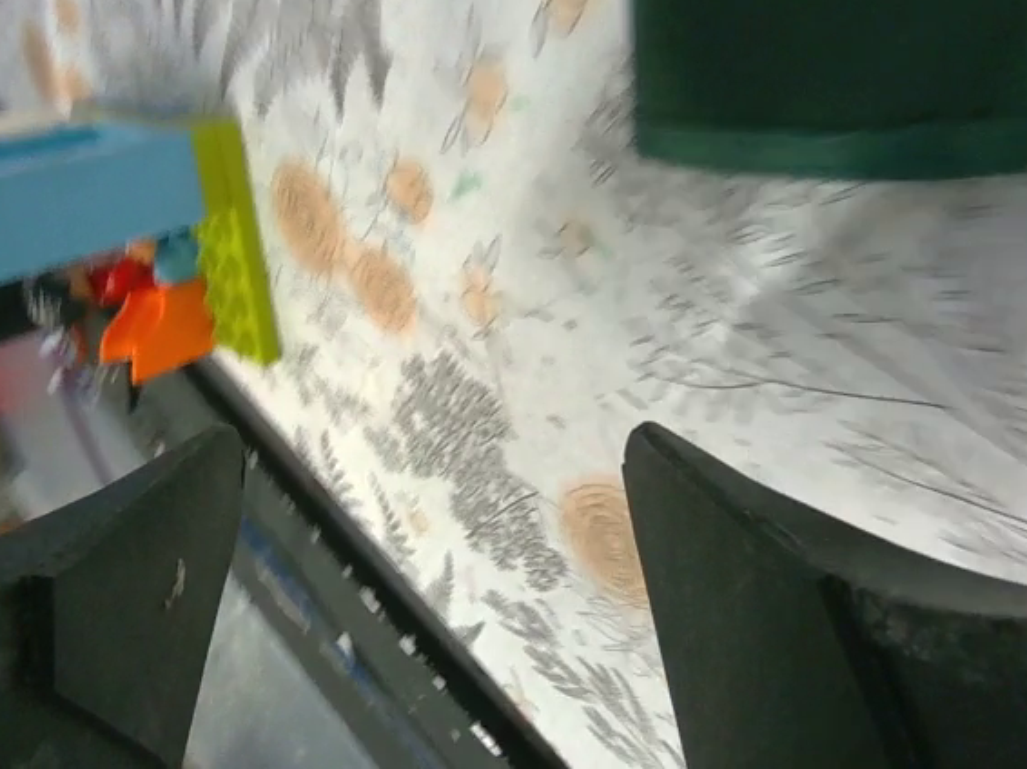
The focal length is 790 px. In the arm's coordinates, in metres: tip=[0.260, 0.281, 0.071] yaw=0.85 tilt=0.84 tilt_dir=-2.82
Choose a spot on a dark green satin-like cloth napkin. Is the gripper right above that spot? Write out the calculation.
Dark green satin-like cloth napkin: pixel (886, 38)
Where the gripper would land: (619, 326)
Offset right in the picture ≈ 0.048 m
Offset up in the picture ≈ 0.071 m
Picture right, in the arm's axes = (cos(yaw), sin(yaw)) = (cos(0.85), sin(0.85)) = (0.660, 0.751)
Picture up, in the arm's axes = (-sin(yaw), cos(yaw)) = (-0.751, 0.660)
Move = offset right × picture right + offset up × picture up = 0.048 × (0.660, 0.751) + 0.071 × (-0.751, 0.660) = (-0.022, 0.083) m
Target = tip + move = (0.260, 0.281) + (-0.022, 0.083) = (0.238, 0.364) m
Distance to move = √((-0.022)² + 0.083²) = 0.086 m
Lined up (within 0.02 m)? 0.086 ≥ 0.02, so no
